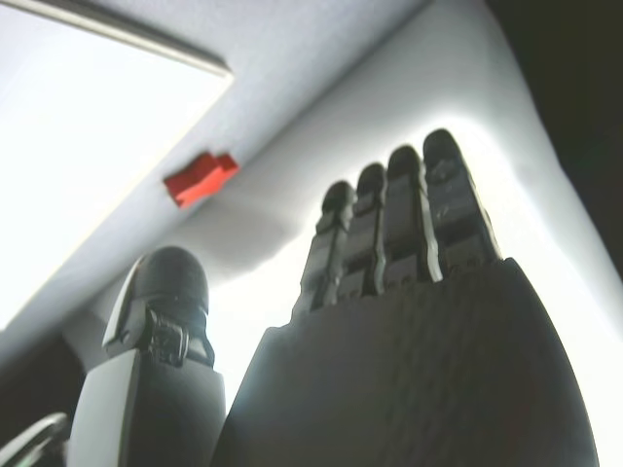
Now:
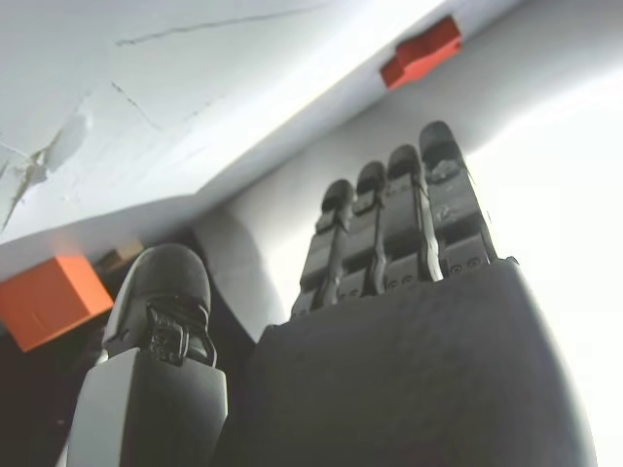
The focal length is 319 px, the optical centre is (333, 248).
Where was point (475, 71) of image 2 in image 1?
[281, 171]
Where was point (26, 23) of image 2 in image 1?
out of view
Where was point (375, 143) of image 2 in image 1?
[214, 236]
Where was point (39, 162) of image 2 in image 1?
out of view
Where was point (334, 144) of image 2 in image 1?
[178, 239]
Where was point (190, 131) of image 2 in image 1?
out of view
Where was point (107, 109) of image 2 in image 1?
out of view
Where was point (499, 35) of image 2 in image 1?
[292, 141]
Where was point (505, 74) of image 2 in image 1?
[305, 172]
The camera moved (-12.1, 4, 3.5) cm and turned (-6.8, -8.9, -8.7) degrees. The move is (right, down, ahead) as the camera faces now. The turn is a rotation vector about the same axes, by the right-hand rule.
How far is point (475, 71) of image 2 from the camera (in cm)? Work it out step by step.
In image 1: (281, 171)
Lens distortion: small
Without the rotation = (281, 171) rotated by (6.8, 8.9, 8.7) degrees = (345, 127)
Disparity in x = 345 − 475 = -130 px
Pixels from centre = 345 − 333 = 12 px
Depth = (focal length × move right − pixels from centre × move ahead) / disparity = (319 × (-12.1) − 12 × 3.5) / (-130) = (-3859.9 − 42) / (-130) = -3901.9 / (-130) = 30.0 cm
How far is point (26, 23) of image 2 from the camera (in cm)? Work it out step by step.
In image 1: out of view, so can't triangulate
Estimated depth ≈ 6.5 cm
